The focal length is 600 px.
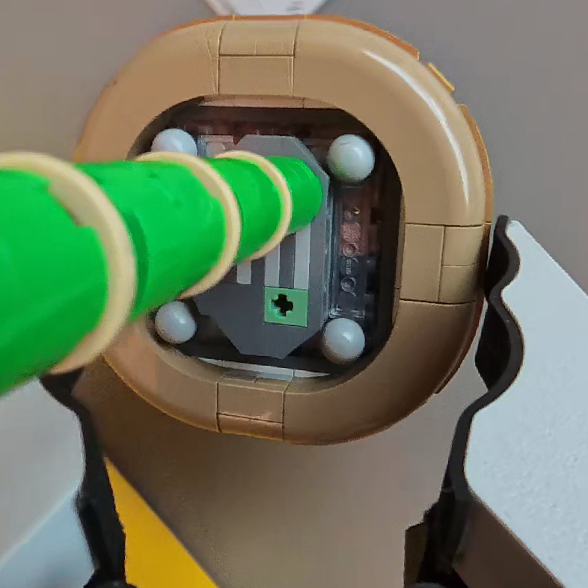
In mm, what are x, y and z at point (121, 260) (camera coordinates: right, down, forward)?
(-13, -3, 47)

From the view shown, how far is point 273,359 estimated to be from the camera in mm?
145

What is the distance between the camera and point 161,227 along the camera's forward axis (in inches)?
2.22

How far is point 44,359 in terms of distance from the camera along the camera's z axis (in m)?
0.04

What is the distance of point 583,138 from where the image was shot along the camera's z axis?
158mm

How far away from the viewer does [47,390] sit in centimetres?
8.5

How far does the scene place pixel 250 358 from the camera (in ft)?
0.48

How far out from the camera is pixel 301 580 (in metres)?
0.21

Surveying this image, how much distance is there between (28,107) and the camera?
19.4 centimetres

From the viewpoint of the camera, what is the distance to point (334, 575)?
0.21 meters
